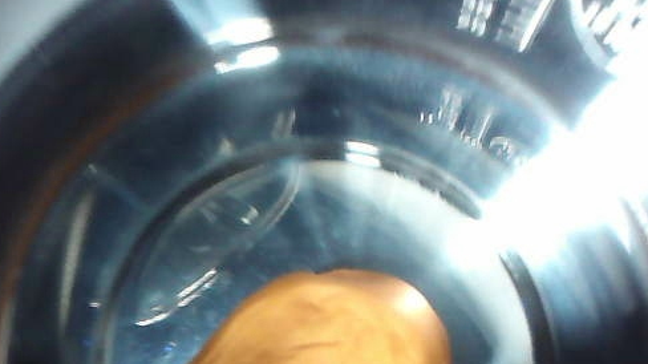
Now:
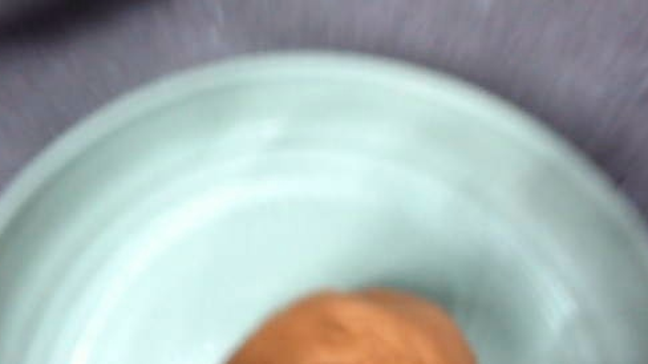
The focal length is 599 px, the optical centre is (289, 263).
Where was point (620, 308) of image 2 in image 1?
out of view
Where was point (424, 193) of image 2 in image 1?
out of view
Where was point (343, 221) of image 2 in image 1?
out of view
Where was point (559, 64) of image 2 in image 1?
out of view
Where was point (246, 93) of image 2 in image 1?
out of view
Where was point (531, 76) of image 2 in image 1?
out of view
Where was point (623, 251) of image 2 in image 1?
out of view
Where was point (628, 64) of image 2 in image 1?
out of view
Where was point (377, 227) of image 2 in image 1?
out of view
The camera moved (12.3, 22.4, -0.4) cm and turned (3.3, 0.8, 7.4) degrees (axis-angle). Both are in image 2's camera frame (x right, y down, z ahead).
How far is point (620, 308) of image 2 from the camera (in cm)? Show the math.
Match in image 1: out of view, so can't triangulate
Depth ≈ 14.5 cm
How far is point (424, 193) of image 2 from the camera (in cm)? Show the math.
Match in image 1: out of view, so can't triangulate
Depth ≈ 16.1 cm
